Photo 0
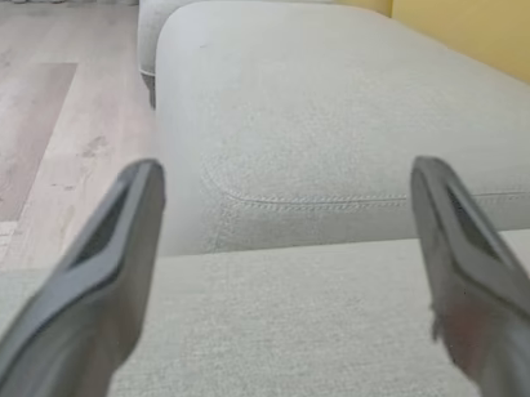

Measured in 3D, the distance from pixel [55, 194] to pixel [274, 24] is 56.1 cm.
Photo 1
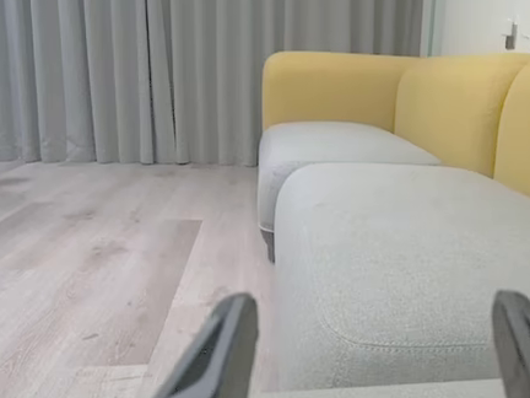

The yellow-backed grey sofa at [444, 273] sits 70.6 cm from the camera.
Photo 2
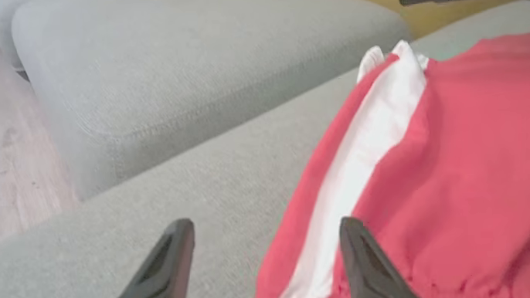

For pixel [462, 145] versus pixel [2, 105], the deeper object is pixel [2, 105].
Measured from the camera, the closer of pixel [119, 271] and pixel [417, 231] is pixel [417, 231].
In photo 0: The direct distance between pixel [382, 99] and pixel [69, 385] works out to 73.3 cm.
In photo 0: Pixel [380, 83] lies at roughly 82.5 cm from the camera.
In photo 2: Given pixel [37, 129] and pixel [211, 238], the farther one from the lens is pixel [37, 129].
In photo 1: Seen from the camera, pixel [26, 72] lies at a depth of 363.0 cm.
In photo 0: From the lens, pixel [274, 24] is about 119.7 cm away.
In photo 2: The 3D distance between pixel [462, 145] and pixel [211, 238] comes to 15.3 cm.
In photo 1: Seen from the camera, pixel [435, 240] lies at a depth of 82.6 cm.
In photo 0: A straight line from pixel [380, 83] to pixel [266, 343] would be 56.5 cm long.
